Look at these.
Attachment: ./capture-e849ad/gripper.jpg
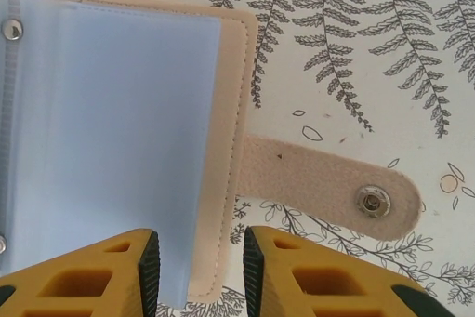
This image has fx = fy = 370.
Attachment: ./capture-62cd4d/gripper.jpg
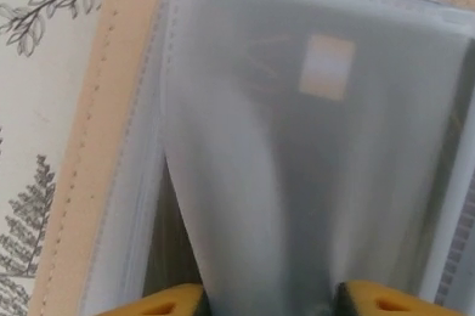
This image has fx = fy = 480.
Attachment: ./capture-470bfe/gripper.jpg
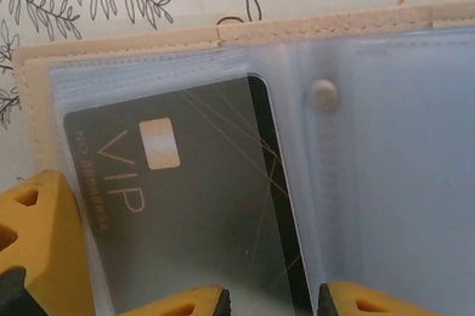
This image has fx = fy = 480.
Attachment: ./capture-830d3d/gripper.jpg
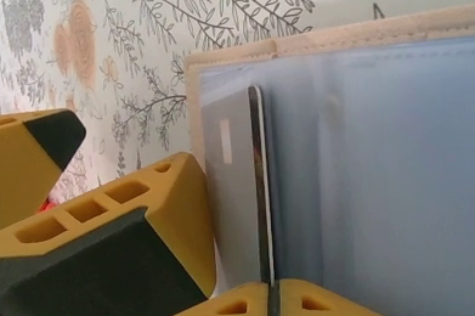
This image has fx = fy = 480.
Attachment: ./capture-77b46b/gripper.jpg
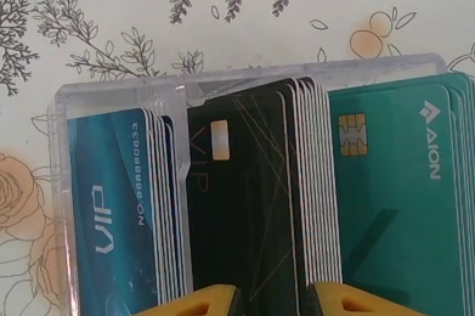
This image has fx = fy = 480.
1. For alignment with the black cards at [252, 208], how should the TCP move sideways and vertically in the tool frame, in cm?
left: 0.5 cm and up: 0.3 cm
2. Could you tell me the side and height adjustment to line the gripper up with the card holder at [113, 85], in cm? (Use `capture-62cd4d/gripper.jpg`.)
left: 3.4 cm and up: 3.6 cm
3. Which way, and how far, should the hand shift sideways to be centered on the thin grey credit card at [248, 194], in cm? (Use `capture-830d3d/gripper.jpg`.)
left: 0.7 cm
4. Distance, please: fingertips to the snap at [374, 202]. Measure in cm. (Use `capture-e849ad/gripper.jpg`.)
around 7.6 cm
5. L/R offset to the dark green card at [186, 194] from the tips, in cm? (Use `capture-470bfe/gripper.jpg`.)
left: 2.0 cm
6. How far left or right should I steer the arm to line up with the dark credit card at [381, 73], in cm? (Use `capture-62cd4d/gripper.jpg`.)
right: 2.0 cm
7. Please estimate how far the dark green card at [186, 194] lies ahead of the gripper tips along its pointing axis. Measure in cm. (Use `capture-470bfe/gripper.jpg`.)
around 2.4 cm
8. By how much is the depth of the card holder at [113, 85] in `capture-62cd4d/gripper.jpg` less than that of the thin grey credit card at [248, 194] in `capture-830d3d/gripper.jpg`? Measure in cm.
2.8 cm
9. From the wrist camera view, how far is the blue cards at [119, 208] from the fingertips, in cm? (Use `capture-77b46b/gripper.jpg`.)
around 5.8 cm
